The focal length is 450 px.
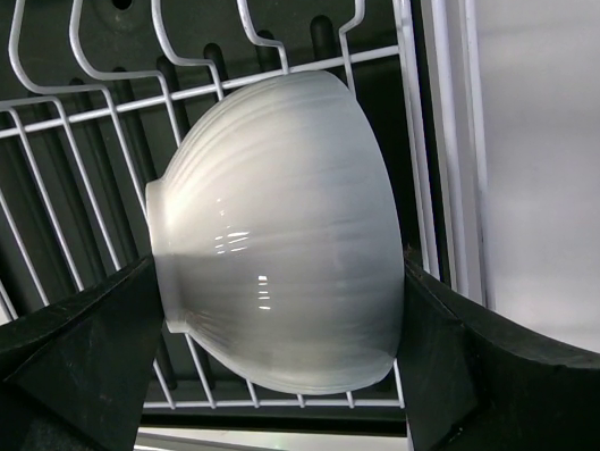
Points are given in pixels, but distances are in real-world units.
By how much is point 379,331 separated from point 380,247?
0.024 metres

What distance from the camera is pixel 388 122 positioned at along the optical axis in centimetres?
21.6

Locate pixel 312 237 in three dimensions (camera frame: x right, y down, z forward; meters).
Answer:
(0.003, 0.003, 0.119)

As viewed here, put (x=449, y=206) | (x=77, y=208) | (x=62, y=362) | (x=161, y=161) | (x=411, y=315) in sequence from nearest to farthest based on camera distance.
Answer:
(x=62, y=362) < (x=411, y=315) < (x=449, y=206) < (x=161, y=161) < (x=77, y=208)

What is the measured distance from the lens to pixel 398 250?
0.128 m

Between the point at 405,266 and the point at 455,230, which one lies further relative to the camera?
the point at 455,230

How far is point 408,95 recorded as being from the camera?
19.6 centimetres

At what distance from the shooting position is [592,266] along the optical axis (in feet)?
0.827

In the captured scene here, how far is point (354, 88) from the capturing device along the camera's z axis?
20.2cm

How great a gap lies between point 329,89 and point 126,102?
0.160m

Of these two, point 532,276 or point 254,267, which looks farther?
point 532,276

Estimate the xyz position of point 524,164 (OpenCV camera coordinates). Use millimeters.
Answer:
(120, -33, 238)

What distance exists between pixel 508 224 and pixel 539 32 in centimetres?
10.1

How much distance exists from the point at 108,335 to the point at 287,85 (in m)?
0.087

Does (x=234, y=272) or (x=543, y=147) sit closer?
(x=234, y=272)

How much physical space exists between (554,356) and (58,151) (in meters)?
0.282

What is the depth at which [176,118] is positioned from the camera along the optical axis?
24.3cm

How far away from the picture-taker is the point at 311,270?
0.392 feet

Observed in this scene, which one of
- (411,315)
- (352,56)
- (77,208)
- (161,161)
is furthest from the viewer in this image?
(77,208)

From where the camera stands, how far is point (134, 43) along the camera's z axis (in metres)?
0.238

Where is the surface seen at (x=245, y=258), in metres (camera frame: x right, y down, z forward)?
(-0.015, 0.009, 0.121)

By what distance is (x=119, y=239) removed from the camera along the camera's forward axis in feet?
0.933

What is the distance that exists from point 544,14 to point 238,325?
203 millimetres
